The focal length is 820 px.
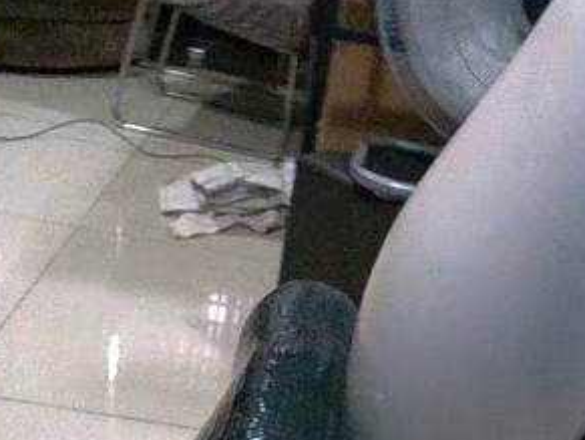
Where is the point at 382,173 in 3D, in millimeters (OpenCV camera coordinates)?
(128, -64, 1155)

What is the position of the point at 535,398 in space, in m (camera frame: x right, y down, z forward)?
(0.018, 0.014, 0.060)

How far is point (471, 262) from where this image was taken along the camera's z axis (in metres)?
0.061

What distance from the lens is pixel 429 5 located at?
104.8cm

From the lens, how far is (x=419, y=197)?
0.071 meters

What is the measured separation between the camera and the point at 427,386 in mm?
63

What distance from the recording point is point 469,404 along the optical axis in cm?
6.1

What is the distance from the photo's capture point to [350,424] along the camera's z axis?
0.069 m

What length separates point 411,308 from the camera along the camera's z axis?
0.065 m

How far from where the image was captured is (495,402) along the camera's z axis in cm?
6.1

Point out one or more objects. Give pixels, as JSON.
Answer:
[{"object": "pale dustpan handle", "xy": [561, 258]}]
